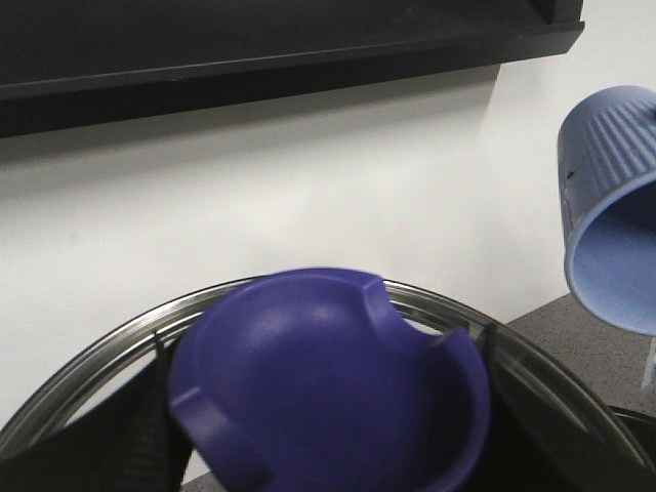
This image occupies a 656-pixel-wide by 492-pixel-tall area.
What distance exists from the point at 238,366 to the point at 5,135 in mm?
190

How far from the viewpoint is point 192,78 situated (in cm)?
25.1

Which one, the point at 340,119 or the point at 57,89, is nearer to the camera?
the point at 57,89

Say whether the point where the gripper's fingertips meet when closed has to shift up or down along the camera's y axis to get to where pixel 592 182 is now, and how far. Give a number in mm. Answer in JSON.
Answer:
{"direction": "up", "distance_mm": 49}

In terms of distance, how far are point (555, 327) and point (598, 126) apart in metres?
0.414

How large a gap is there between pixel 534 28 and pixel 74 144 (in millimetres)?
314

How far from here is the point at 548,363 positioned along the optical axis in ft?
0.548

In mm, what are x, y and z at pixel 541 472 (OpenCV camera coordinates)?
(34, 40, 82)

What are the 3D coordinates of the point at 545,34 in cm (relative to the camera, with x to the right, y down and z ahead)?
(15.5, -13.7, 36.4)

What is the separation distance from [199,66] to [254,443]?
0.211 m

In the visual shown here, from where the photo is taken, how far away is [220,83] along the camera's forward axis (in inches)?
10.26

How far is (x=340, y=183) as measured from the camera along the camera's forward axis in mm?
402

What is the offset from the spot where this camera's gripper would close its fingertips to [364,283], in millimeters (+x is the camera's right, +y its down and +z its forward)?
(9, -19, 4)

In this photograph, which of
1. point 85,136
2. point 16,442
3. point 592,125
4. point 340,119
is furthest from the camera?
point 340,119

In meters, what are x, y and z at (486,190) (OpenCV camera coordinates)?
(0.153, -0.034, 0.491)

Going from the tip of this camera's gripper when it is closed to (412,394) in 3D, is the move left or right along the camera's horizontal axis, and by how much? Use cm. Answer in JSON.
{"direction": "right", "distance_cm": 1.8}

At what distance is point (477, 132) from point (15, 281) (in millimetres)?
375

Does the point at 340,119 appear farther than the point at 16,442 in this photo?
Yes

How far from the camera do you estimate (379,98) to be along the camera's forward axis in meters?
0.395

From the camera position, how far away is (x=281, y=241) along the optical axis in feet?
1.281

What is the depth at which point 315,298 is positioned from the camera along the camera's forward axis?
12.0 cm

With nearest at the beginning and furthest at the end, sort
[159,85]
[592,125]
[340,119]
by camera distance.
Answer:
[592,125], [159,85], [340,119]

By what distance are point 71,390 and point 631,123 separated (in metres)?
0.219

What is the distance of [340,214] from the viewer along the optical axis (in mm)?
412

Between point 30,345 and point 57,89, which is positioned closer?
point 57,89

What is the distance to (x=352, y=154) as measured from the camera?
399 mm

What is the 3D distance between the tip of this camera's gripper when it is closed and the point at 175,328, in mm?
77
